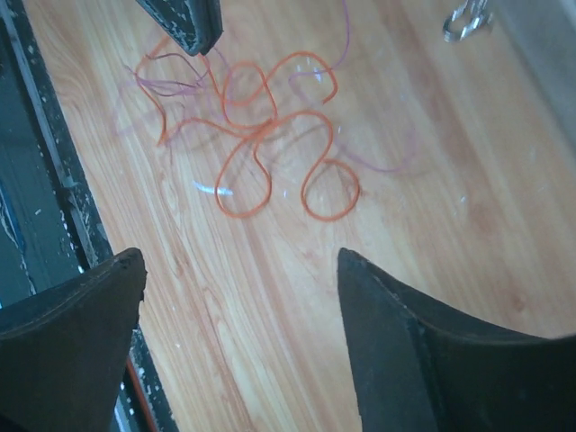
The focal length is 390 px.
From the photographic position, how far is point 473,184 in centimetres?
22.6

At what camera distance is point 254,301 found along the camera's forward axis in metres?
0.276

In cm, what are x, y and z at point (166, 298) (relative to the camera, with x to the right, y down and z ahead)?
(-9.7, 6.6, 30.0)

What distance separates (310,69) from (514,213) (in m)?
0.145

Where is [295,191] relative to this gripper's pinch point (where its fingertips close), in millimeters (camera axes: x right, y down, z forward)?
(25, -34, 111)

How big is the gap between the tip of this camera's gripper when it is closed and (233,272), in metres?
0.135

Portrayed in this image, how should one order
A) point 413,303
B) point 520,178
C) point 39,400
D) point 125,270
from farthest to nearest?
1. point 520,178
2. point 125,270
3. point 413,303
4. point 39,400

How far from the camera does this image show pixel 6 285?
0.351 m

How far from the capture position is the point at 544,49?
19.0 centimetres

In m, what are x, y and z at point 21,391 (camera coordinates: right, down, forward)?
(-0.050, 0.033, 0.067)

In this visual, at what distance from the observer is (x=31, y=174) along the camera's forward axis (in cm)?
33.6

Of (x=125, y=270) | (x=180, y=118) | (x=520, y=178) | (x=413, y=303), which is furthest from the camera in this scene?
(x=180, y=118)

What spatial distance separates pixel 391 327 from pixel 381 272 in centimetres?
2.7

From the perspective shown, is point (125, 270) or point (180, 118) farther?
point (180, 118)

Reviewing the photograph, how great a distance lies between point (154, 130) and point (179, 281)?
0.119m

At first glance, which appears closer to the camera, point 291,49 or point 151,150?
point 291,49

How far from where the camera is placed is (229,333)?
28.4 cm

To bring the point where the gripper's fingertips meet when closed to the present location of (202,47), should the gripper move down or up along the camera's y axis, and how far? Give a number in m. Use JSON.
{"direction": "up", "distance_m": 0.082}

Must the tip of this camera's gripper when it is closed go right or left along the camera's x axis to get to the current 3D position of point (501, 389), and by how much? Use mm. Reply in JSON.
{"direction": "right", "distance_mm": 49}

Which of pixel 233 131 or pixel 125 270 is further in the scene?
pixel 233 131

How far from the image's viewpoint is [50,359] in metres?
0.078

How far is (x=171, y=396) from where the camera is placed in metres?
0.306

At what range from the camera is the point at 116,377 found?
0.381 ft

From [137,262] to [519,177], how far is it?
0.659 feet

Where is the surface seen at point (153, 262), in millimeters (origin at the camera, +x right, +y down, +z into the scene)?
(-108, 37, 301)

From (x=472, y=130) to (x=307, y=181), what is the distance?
9.9cm

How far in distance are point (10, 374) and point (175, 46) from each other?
0.878 feet
